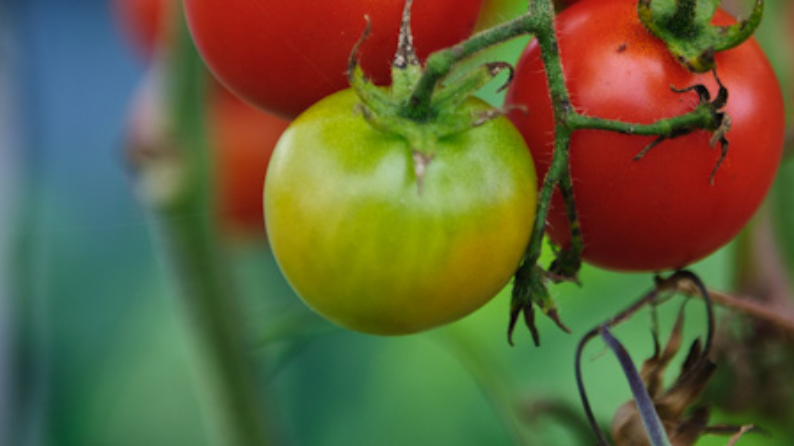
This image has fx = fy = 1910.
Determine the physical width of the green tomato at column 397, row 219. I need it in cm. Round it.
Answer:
Approximately 5 cm
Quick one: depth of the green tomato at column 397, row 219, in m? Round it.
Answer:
Approximately 0.33 m
